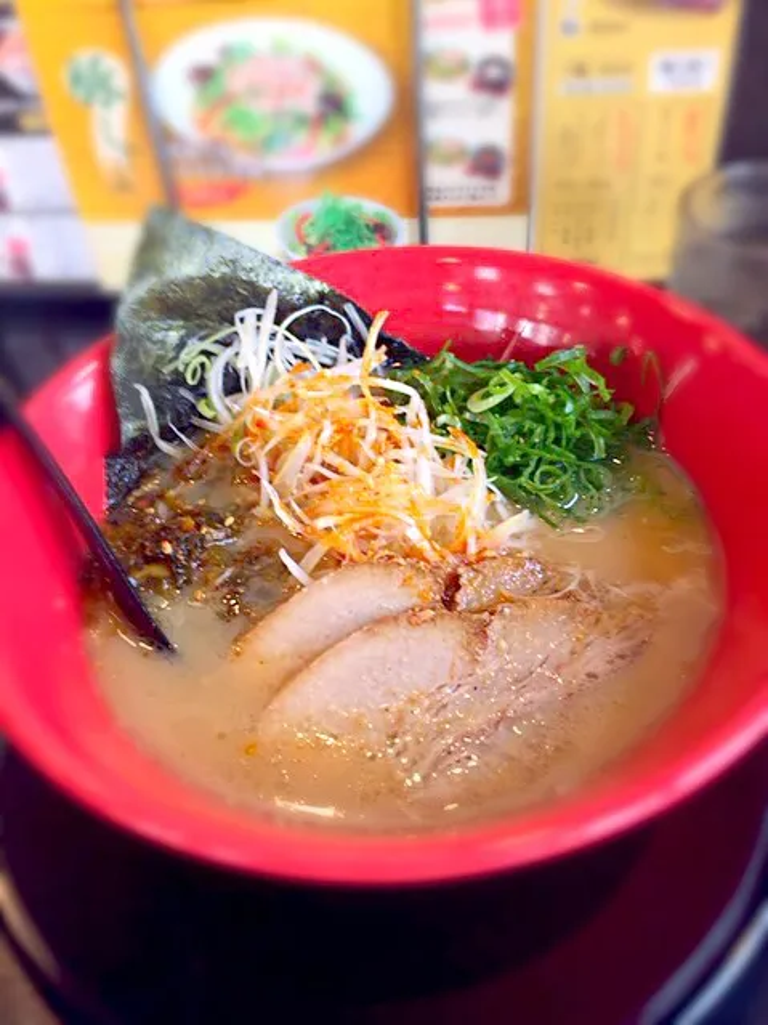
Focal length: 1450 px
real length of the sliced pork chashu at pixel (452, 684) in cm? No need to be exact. about 9 centimeters
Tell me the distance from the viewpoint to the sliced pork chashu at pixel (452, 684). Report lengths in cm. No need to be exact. about 32 centimeters
